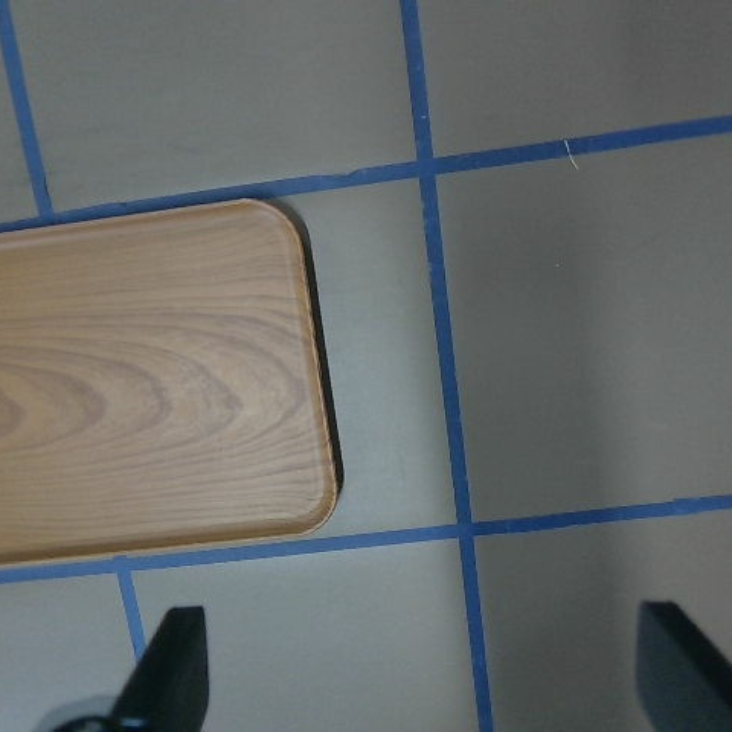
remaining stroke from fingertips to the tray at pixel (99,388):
12.3 in
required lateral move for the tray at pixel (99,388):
left
